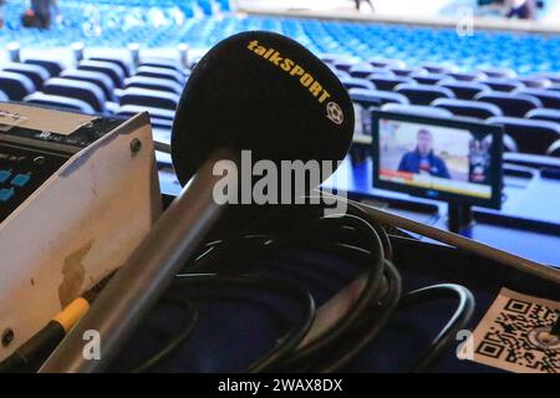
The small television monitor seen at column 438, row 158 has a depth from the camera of three hundred sixty-two centimetres.
